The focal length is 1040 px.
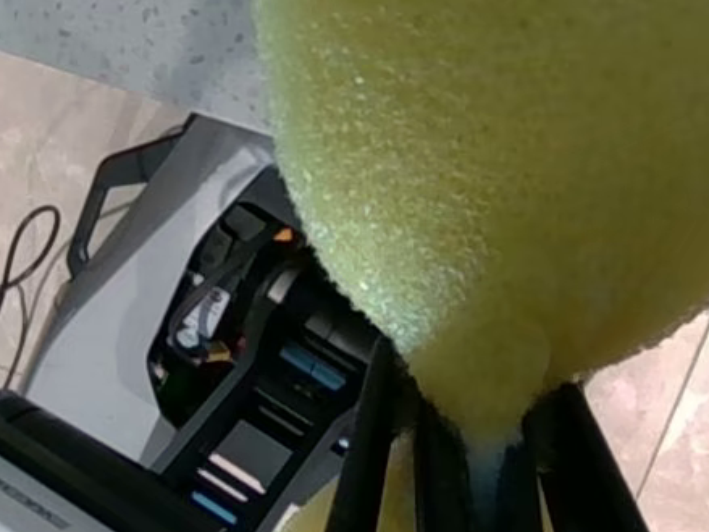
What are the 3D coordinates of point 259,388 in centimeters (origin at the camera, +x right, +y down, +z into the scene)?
(-9.8, 12.4, 104.7)

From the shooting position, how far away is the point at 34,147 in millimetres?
1383

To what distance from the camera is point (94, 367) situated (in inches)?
45.48

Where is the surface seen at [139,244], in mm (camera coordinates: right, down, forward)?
(-224, -20, 1095)

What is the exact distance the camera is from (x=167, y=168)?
1.066 m

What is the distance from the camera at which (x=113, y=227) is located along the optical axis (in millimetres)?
1110

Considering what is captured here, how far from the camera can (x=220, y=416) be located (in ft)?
3.336

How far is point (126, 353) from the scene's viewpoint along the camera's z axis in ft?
3.728

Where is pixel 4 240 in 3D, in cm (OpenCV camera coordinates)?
(-48.0, -3.3, 144.1)

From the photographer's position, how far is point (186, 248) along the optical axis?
1081 mm

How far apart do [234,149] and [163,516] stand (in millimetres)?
573

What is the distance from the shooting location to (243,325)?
1097 mm

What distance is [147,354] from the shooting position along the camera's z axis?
1.129 m
